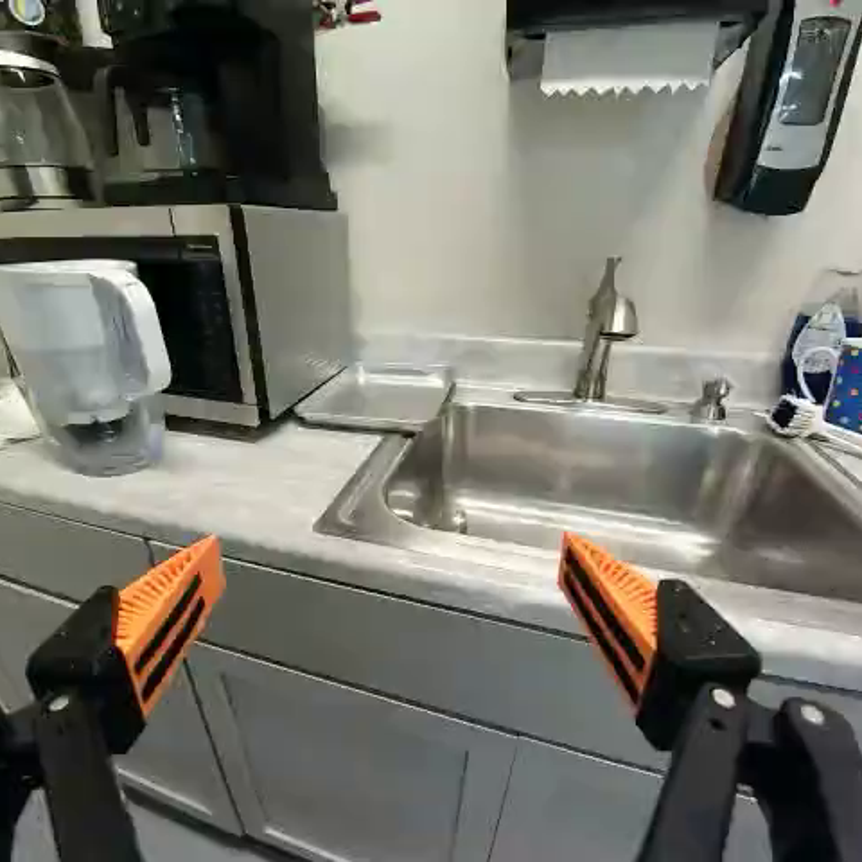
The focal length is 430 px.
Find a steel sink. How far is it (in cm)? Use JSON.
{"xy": [642, 487], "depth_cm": 73.9}
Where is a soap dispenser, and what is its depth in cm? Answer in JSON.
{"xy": [798, 99], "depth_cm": 53.7}
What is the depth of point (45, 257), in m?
0.605
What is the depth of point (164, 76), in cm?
59.5
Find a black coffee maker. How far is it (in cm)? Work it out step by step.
Location: (218, 106)
Opposite edges: (99, 105), (316, 105)
Apparent size = 316 - 99 = 217 px
Physical size: about 30.7 cm
Distance from the camera = focal length * physical size / apparent size = 430 * 30.7 / 217 = 60.8 cm
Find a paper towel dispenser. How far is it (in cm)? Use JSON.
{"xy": [631, 56], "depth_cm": 50.8}
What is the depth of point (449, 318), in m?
0.885
